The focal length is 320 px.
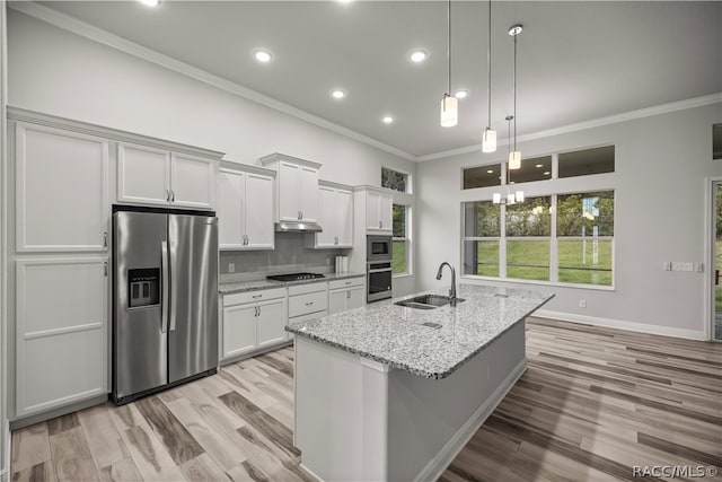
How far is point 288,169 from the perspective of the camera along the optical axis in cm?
421

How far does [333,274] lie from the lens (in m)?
4.99

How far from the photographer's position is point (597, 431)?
2305 mm

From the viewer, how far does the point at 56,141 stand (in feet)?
7.89

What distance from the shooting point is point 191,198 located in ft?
10.3

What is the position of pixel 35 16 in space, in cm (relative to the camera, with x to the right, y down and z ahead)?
(-270, -186, 267)

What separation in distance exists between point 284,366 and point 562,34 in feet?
13.9

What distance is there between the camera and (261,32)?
2969 millimetres

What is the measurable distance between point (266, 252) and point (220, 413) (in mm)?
2214

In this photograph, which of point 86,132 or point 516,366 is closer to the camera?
point 86,132

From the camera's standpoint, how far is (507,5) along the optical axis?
2.62 metres

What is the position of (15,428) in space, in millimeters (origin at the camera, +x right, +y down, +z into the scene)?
(-2451, 1327, 2277)

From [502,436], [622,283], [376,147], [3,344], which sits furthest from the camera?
[376,147]

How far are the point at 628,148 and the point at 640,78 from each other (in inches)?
53.6

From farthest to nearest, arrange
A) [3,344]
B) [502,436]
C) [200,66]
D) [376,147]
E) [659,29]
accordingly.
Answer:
[376,147], [200,66], [659,29], [502,436], [3,344]

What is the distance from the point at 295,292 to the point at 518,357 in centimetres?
259

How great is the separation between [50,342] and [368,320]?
237 centimetres

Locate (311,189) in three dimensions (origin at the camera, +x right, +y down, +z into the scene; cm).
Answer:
(-69, -73, 453)

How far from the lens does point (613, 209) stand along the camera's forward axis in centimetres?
497

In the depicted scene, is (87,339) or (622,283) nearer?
(87,339)

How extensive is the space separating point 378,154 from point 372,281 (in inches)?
101

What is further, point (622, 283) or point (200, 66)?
point (622, 283)

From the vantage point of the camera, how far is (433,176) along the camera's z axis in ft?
22.7
